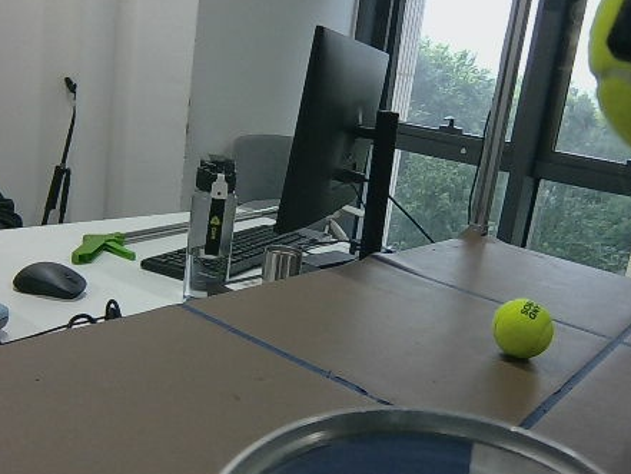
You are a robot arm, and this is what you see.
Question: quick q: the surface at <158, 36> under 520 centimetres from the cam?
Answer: yes

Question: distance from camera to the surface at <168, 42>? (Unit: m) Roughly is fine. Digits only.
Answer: 2.41

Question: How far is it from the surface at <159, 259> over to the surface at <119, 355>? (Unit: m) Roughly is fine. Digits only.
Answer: 0.64

